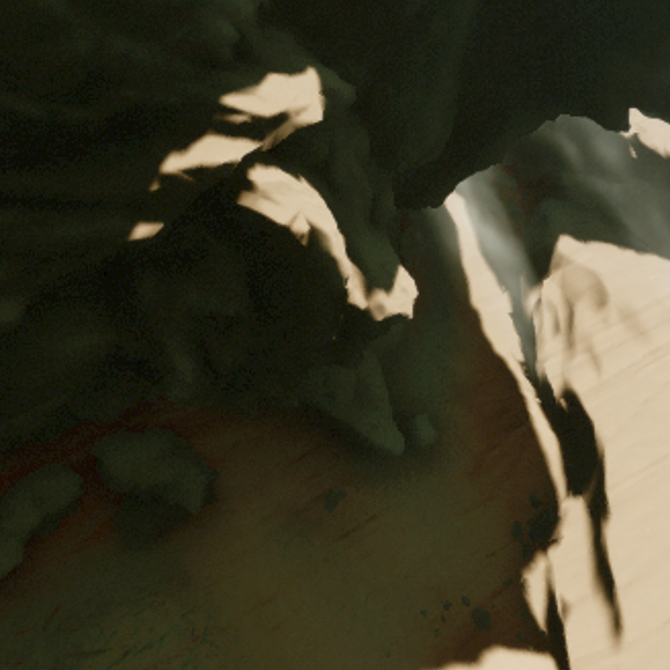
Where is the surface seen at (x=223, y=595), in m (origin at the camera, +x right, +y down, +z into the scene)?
(-3.06, 7.60, 21.32)

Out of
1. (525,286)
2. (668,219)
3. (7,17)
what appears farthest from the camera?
(668,219)

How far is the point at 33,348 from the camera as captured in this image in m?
12.5

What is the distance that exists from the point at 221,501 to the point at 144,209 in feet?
39.1

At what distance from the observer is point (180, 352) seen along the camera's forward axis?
46.6 ft

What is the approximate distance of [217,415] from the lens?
70.3ft

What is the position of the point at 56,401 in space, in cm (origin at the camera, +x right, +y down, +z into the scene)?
(-598, 134, 1609)

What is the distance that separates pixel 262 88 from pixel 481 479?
2046cm

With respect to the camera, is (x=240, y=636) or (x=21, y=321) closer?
(x=21, y=321)

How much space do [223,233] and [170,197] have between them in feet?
6.78

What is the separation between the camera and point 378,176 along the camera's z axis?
1828 centimetres

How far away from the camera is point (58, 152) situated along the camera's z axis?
38.9 feet

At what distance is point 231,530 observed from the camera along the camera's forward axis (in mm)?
21892

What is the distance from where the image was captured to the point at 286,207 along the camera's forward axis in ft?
44.8

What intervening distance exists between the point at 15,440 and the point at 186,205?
7.17m

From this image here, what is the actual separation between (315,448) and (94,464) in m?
7.23

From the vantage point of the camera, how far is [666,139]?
33850mm

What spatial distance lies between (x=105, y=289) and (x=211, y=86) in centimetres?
447

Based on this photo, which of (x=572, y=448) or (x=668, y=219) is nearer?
(x=572, y=448)

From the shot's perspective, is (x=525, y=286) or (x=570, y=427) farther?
(x=525, y=286)

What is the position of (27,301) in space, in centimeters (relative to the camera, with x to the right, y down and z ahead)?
(-487, -64, 1174)

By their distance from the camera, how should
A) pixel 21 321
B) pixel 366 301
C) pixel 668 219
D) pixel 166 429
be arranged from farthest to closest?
pixel 668 219, pixel 166 429, pixel 366 301, pixel 21 321

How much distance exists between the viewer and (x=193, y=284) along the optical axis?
14.1 meters
